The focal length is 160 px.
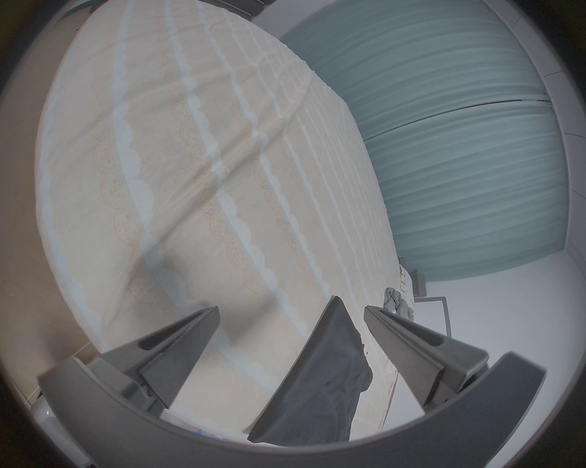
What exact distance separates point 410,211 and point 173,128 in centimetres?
171.4

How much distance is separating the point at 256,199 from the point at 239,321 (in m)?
0.122

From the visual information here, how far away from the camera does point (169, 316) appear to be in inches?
3.37

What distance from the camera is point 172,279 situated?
0.306 ft

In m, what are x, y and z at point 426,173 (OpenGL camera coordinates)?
(1.172, 0.533, -1.072)

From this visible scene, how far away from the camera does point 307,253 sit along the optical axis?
0.219 meters

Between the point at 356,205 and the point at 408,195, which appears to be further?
the point at 408,195

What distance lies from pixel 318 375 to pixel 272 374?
0.079 metres

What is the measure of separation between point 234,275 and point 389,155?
5.179ft

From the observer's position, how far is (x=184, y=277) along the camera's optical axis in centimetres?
10.0

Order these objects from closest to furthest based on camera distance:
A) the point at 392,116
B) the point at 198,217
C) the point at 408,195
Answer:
1. the point at 198,217
2. the point at 392,116
3. the point at 408,195

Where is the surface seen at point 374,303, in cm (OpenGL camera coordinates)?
(26.1, -21.9, -44.7)

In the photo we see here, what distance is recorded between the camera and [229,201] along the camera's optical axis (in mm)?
140

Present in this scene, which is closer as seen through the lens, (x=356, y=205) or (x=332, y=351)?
(x=332, y=351)

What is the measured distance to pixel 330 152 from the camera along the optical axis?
36.7cm

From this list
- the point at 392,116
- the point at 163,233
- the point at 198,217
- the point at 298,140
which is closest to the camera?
the point at 163,233

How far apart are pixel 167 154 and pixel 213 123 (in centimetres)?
6.4

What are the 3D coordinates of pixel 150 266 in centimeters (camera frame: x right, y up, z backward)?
(-9.6, -2.2, -8.3)

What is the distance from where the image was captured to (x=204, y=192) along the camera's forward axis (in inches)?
4.76

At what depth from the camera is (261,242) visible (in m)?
0.162

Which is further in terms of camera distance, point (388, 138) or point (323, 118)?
point (388, 138)

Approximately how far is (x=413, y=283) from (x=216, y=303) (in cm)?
199.1

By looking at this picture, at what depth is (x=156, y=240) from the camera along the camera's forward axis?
89 mm
